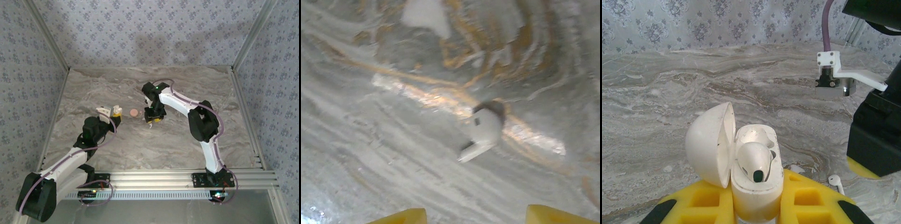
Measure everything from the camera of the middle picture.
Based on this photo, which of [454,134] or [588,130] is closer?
[588,130]

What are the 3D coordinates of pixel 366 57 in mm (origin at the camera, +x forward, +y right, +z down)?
(135, -39, -26)

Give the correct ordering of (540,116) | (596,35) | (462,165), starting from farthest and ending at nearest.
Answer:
(462,165) → (540,116) → (596,35)

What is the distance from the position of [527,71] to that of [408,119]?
65 millimetres

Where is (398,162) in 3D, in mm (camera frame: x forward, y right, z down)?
(161, -29, 29)

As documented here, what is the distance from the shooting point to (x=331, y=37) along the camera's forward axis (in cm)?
13.5

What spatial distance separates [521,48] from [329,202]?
0.545 feet

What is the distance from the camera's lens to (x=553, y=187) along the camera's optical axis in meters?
0.139

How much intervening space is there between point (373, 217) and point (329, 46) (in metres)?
0.116

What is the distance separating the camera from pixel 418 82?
0.133 meters

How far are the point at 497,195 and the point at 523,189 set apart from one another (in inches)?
0.60

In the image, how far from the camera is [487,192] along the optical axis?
0.153 metres

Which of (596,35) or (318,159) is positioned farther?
(318,159)

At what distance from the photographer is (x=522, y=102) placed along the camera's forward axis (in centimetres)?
12.3

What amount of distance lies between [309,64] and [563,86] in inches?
4.86

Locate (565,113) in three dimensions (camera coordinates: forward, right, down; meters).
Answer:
(0.119, 0.051, 0.001)

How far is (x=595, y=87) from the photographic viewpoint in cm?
11.0

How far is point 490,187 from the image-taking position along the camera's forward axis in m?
0.151

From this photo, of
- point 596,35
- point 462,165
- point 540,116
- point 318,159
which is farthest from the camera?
point 318,159

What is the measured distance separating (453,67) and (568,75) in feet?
0.161

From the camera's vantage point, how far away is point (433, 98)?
0.135m

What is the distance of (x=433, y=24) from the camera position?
0.388ft
